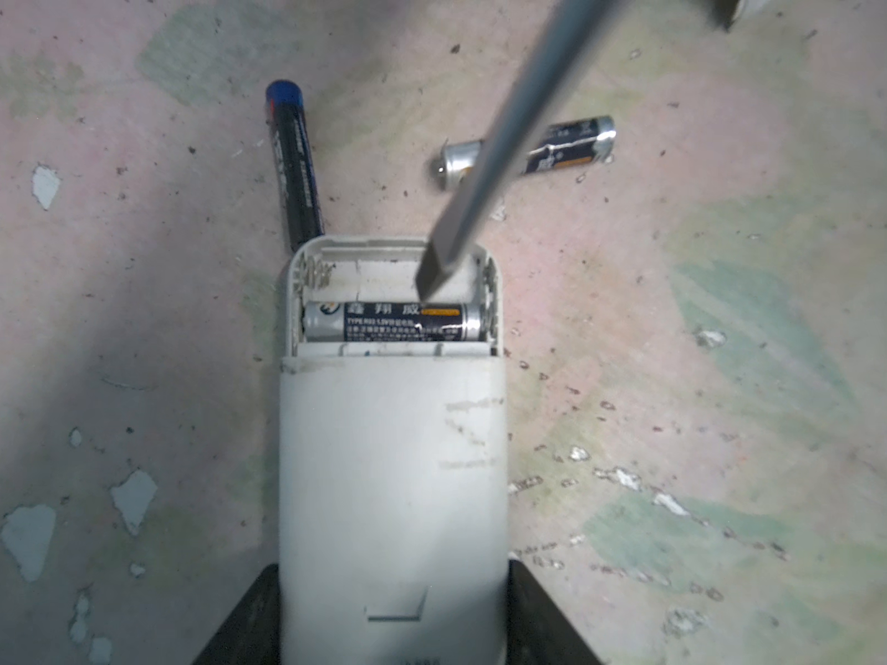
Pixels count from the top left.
Is moving up or moving down in the wrist cam view what aims the gripper at the battery @ [333, 322]? -> up
Tell me whether the battery @ [333, 322] is left or right of the end effector. -> left
At what distance from the camera does the battery @ [333, 322] appear, in centimetres? No need to be exact. Digits only. -> 9
